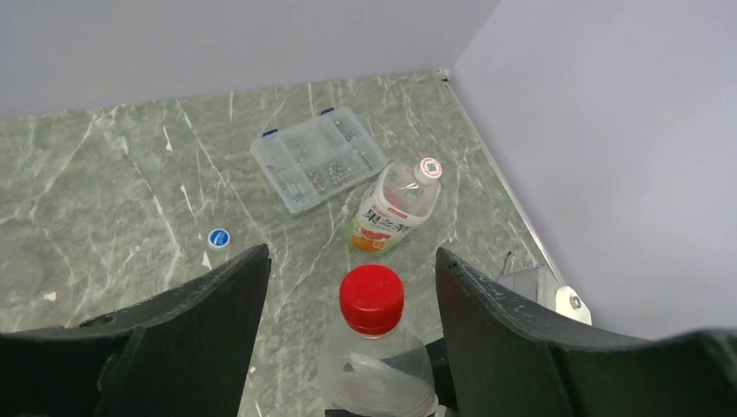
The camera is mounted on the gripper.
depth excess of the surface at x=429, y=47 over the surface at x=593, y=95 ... 14.2 cm
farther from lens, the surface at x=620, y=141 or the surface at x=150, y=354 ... the surface at x=620, y=141
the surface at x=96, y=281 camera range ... 47.6 cm
